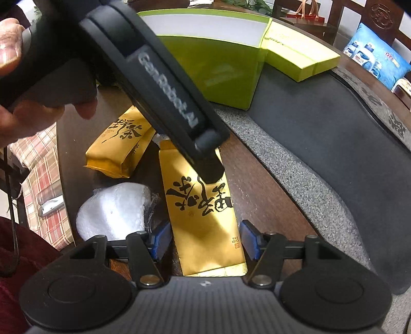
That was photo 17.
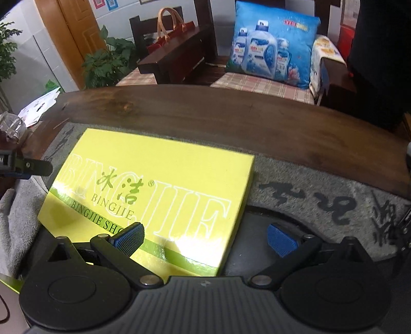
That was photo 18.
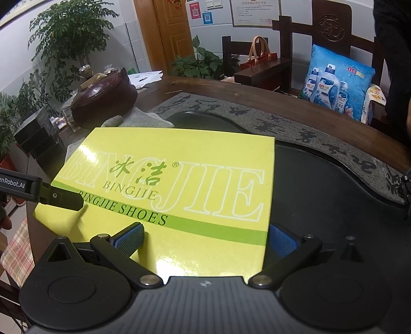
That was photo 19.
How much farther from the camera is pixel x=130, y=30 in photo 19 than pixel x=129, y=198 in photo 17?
1.63 meters

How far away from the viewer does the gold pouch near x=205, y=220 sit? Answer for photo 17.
~0.14 meters

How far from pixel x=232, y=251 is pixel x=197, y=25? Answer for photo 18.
~1.16 meters

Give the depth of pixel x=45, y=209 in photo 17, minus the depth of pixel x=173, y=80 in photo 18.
-0.25 meters

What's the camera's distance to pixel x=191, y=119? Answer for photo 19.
~0.47 meters

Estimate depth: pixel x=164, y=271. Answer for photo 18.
~0.16 meters

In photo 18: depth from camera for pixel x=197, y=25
~0.84 meters

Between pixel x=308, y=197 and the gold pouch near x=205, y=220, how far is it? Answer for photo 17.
~0.12 meters

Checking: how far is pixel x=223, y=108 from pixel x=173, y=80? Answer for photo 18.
~0.52 meters

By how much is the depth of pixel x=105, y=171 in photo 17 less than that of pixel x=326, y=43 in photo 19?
0.57 meters

